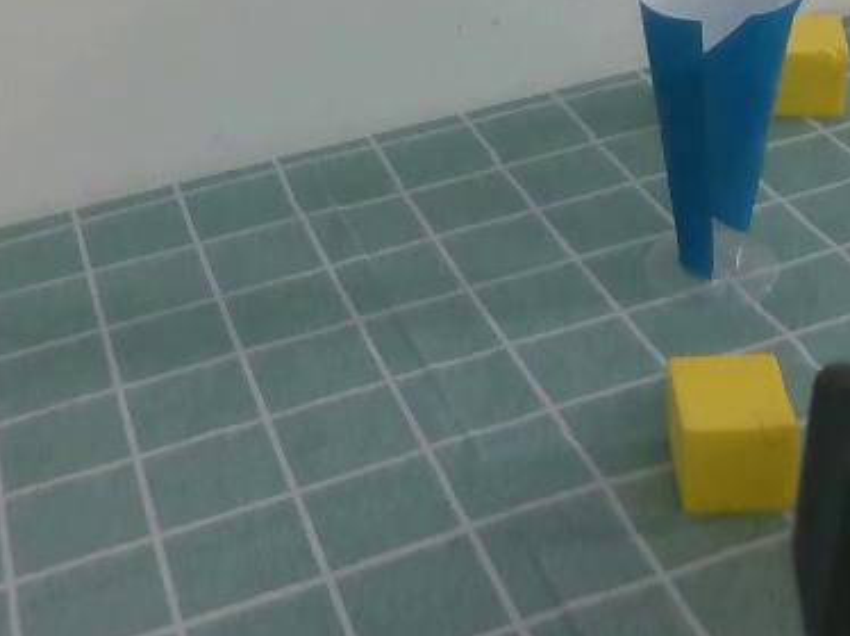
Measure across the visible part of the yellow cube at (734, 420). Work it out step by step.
True size ≈ 5.2 cm
Edges: (734, 355), (734, 512)
Size in pixels = 512 - 355 = 157 px
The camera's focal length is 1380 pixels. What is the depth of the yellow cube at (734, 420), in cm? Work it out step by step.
Depth = focal length * true size / size in pixels = 1380 * 5.2 / 157 = 45.7 cm
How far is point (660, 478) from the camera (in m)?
0.483
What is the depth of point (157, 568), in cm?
47.0
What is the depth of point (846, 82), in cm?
67.7
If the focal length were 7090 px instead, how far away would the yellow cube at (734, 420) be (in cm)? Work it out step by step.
Depth = focal length * true size / size in pixels = 7090 * 5.2 / 157 = 234.8 cm
